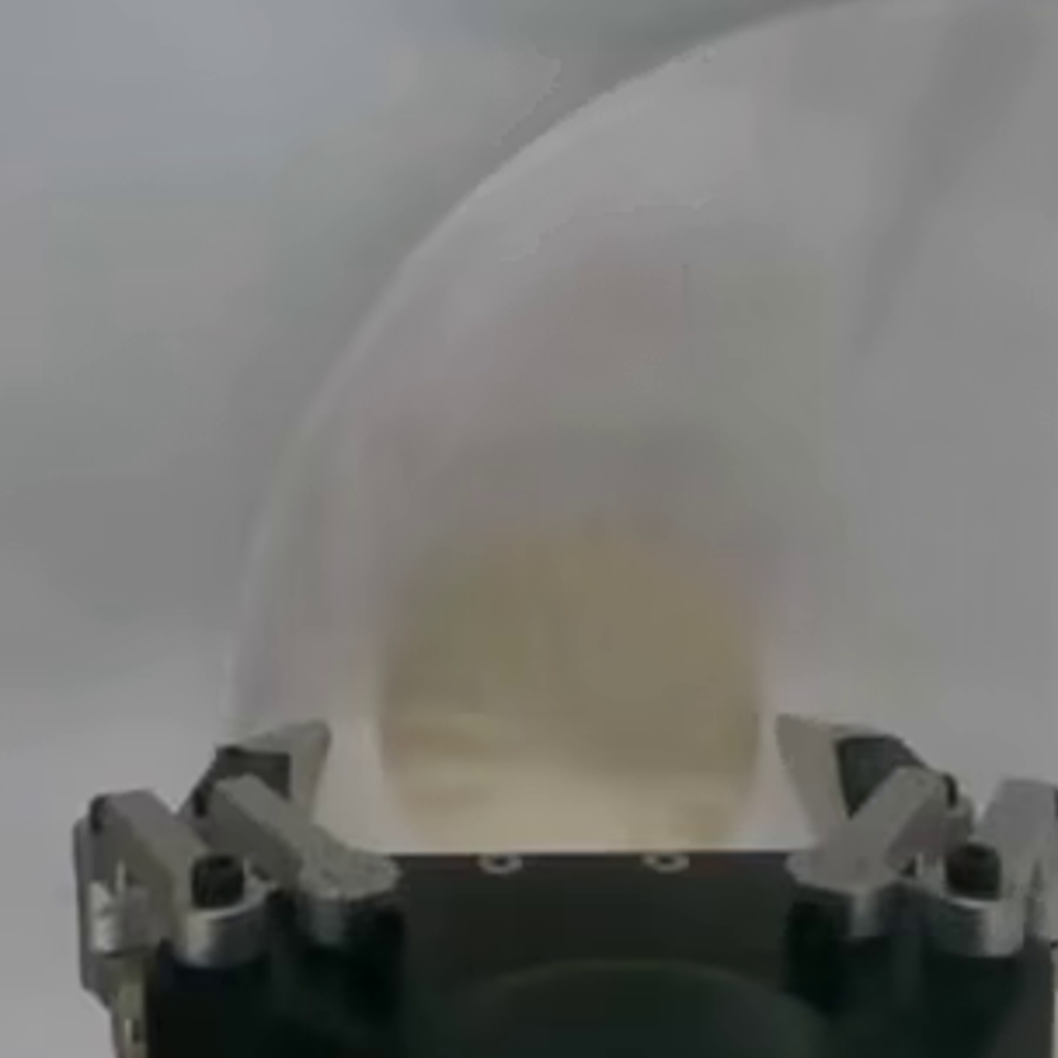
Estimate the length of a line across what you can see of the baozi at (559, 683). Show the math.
Real size ≈ 8.3 cm
Edges: (381, 683), (756, 683)
Size in pixels = 756 − 381 = 375 px
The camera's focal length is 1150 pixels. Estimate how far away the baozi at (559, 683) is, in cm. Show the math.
Depth = focal length × real size / size in pixels = 1150 × 8.3 / 375 = 25.5 cm
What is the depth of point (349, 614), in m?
0.24
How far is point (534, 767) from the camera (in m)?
0.25
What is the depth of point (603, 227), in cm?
23.1
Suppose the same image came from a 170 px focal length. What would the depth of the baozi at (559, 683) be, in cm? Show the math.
Depth = focal length × real size / size in pixels = 170 × 8.3 / 375 = 3.8 cm
